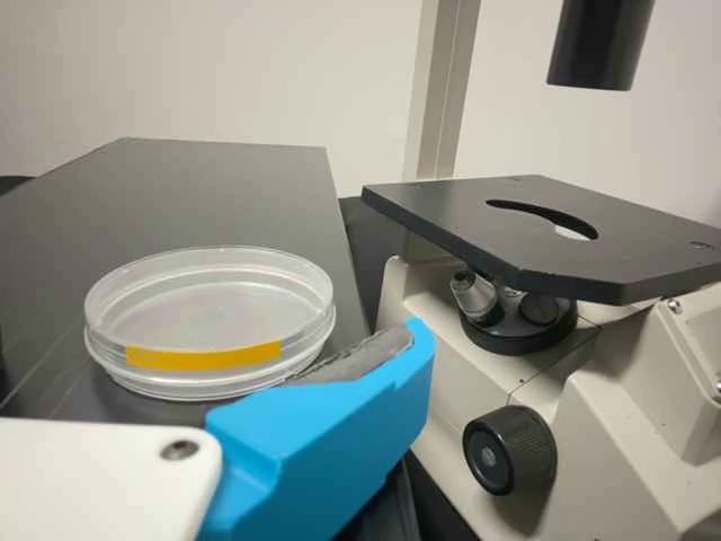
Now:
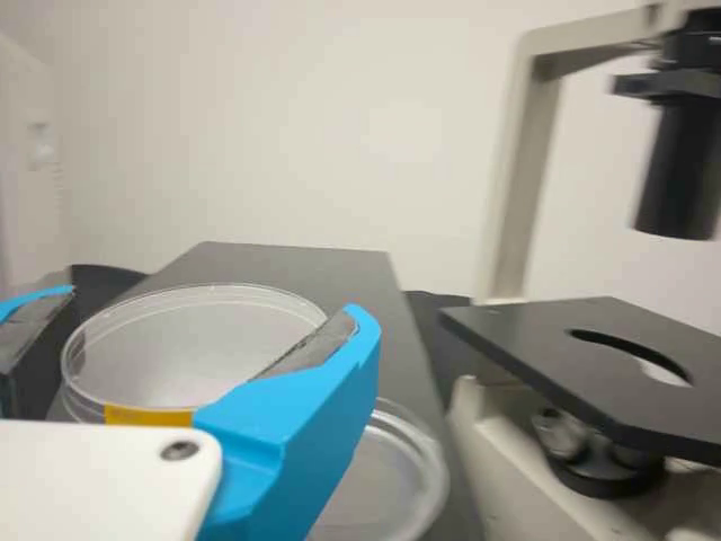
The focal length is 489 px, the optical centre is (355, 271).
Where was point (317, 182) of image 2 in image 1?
[252, 80]
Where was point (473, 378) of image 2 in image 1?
[398, 257]
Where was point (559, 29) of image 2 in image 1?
out of view
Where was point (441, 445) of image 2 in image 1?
[346, 303]
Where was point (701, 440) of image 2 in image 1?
[594, 279]
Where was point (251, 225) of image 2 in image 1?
[185, 131]
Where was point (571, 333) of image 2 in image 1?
[491, 204]
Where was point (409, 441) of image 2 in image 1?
[310, 296]
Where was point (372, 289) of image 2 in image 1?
[301, 178]
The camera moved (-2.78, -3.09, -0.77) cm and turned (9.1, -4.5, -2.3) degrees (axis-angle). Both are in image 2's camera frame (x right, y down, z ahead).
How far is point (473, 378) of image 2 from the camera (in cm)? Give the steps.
In image 1: (398, 257)
Lens distortion: small
Corrected for the turn = (398, 257) rotated by (-9.1, 4.5, 2.3) degrees = (437, 338)
Parallax in y = 338 − 378 = -40 px
Pixels from centre = 338 − 271 = 67 px
Depth = (focal length × move down − pixels from centre × move ahead) ÷ parallax = (489 × (-3.09) − 67 × (-0.77)) ÷ (-40) = (-1511.01 − (-51.59)) ÷ (-40) = -1459.42 ÷ (-40) = 36.5 cm
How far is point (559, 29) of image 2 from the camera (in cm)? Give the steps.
In image 1: out of view, so can't triangulate
Depth by eye ≈ 33.3 cm
